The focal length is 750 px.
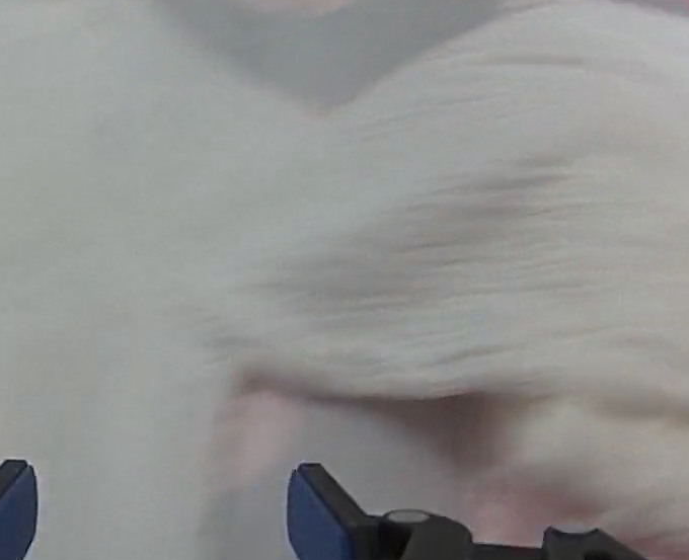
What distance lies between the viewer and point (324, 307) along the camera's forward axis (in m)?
0.289

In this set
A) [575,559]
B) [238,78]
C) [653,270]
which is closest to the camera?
[575,559]

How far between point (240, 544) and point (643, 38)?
0.840 feet

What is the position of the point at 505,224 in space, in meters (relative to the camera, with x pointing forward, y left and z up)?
(0.261, -0.056, 0.019)

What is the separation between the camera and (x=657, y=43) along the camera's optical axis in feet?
0.956

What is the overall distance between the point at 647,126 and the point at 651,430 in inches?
4.50

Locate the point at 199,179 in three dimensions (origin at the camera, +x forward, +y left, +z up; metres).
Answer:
(0.354, 0.068, 0.048)

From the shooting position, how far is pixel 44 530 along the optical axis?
0.819 ft

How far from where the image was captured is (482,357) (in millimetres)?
244

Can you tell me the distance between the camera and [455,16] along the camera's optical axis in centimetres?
46.2

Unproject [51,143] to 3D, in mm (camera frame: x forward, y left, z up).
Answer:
(357, 145, 70)

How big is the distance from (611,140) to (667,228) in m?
0.038

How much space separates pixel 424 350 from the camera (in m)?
0.269

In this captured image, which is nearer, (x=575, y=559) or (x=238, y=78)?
(x=575, y=559)

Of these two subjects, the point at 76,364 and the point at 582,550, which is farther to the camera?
the point at 76,364

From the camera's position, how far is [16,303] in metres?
0.302

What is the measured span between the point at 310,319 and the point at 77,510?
114 millimetres

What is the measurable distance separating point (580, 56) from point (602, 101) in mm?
28

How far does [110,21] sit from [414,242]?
0.850 ft

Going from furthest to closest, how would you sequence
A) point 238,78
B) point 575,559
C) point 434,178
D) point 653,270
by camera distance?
point 238,78, point 434,178, point 653,270, point 575,559

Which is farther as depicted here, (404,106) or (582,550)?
(404,106)

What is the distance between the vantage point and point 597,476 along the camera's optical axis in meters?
0.206

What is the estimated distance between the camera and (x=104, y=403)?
0.925 feet
